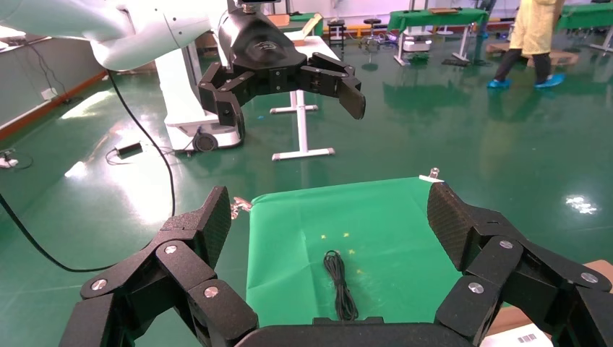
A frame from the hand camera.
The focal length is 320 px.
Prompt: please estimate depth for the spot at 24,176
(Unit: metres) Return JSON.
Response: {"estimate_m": 2.576}

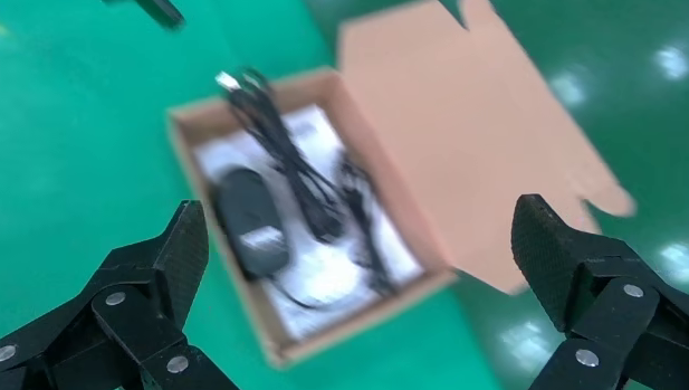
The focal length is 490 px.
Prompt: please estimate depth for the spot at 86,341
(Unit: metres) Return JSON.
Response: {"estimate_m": 0.095}

